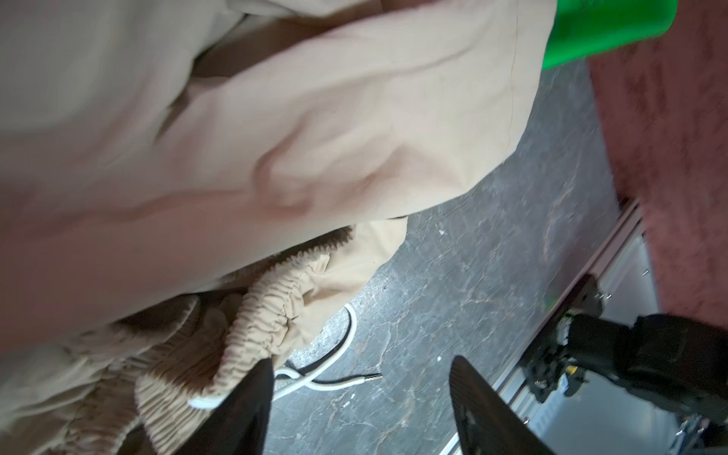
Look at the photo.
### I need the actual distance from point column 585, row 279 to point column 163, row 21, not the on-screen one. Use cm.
Approximately 54.2 centimeters.

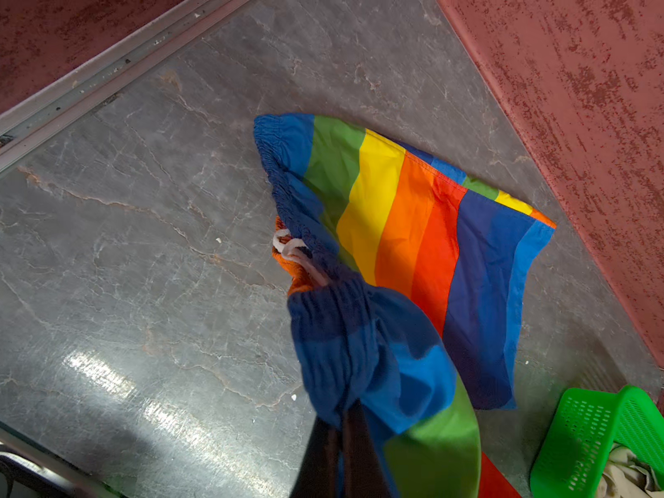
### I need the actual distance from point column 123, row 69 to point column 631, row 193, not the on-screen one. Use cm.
Approximately 76.0 centimeters.

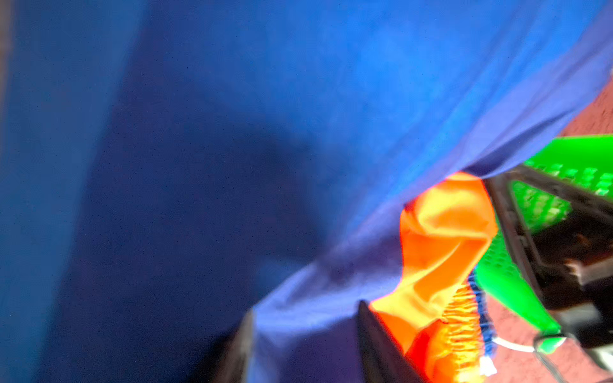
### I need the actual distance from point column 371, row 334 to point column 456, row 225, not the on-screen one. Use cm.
Approximately 9.0 centimeters.

